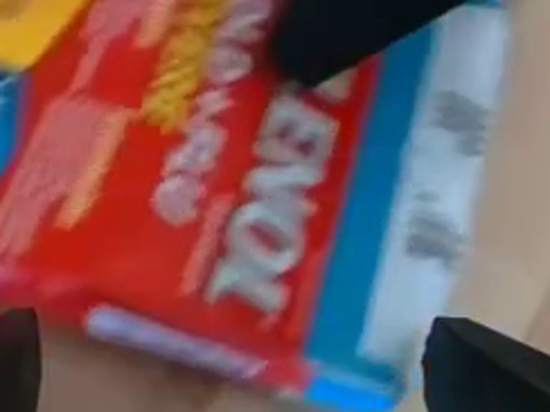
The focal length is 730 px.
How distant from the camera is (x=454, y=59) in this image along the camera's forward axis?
0.139 m

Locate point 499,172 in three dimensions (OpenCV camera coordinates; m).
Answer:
(0.049, -0.008, 0.173)

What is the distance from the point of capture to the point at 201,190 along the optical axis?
12.5cm

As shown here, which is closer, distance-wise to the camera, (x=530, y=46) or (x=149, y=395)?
(x=149, y=395)

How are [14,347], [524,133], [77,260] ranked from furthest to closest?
[524,133]
[77,260]
[14,347]

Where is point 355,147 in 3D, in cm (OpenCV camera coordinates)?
(1.3, -1.0, 13.0)

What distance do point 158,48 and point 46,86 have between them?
0.022 meters

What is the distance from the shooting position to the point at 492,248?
0.164 m

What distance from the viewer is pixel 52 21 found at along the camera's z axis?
0.454 feet

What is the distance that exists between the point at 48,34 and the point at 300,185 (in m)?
0.057

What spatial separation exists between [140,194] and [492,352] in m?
0.061

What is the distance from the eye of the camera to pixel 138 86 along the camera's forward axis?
5.25 inches

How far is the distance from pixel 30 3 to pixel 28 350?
7.7 cm

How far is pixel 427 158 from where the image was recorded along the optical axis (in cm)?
13.0

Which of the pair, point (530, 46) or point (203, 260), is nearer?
point (203, 260)

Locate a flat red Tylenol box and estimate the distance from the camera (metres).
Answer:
[93,118], 0.130 metres

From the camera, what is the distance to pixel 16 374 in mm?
87

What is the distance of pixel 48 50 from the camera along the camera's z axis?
136 millimetres
